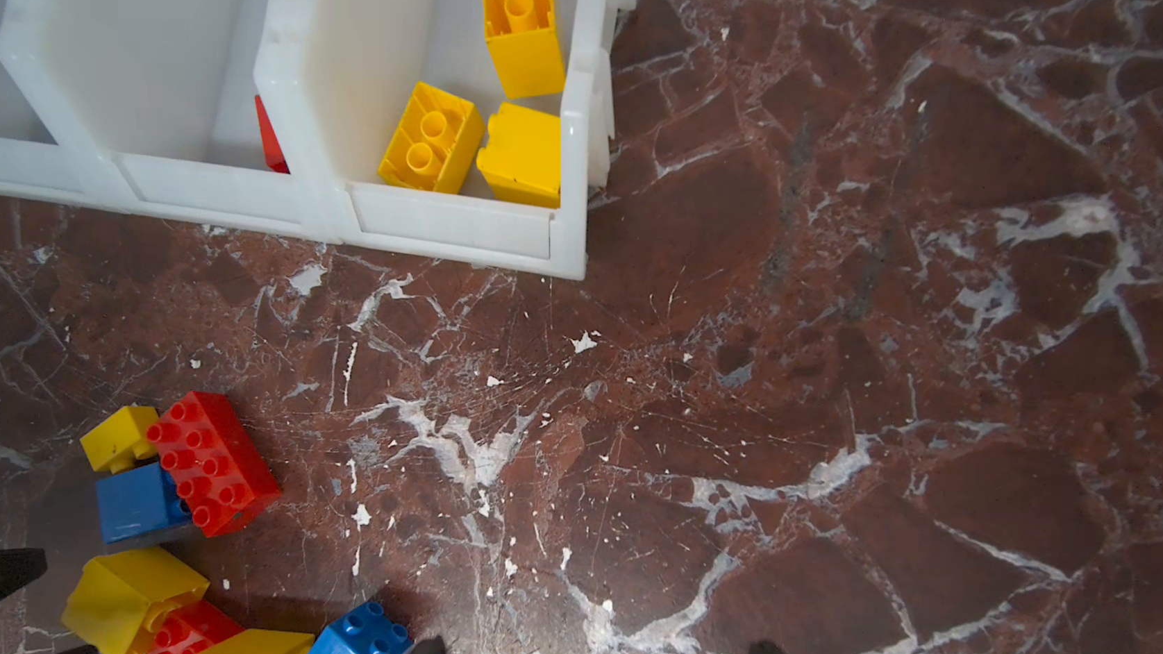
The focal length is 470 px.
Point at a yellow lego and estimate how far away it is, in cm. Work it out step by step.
Pixel: (521, 39)
Endpoints: (486, 38), (556, 28)
Span in pixels = √((556 − 486)² + (38 − 28)²) = 71 px
Physical span ≈ 3.2 cm
Depth = focal length × physical span / span in pixels = 470 × 3.2 / 71 = 21.2 cm
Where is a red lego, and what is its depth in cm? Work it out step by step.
Pixel: (229, 490)
Endpoints: (176, 403), (248, 523)
Span in pixels = √((248 − 176)² + (523 − 403)²) = 140 px
Physical span ≈ 6.8 cm
Depth = focal length × physical span / span in pixels = 470 × 6.8 / 140 = 22.8 cm
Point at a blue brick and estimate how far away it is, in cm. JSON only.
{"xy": [364, 643], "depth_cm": 21.3}
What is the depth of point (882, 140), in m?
0.228
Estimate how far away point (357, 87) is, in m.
0.206
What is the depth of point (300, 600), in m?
0.245
